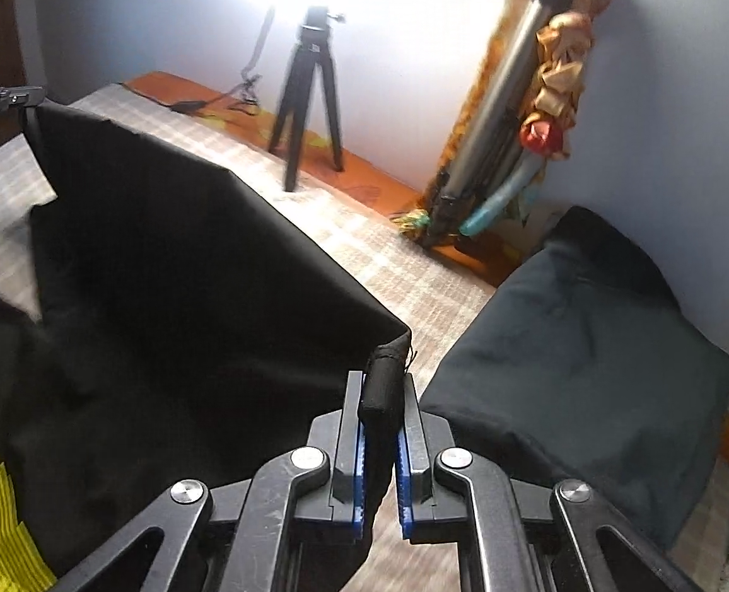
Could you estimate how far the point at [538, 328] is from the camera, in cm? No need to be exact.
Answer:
roughly 28 centimetres
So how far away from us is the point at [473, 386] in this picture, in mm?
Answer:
roughly 249 millimetres
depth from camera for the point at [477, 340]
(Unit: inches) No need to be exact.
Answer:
roughly 11 inches
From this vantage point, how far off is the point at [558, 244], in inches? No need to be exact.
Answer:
roughly 13 inches
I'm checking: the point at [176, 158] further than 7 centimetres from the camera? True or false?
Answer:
true
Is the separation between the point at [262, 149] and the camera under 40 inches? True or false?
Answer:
true
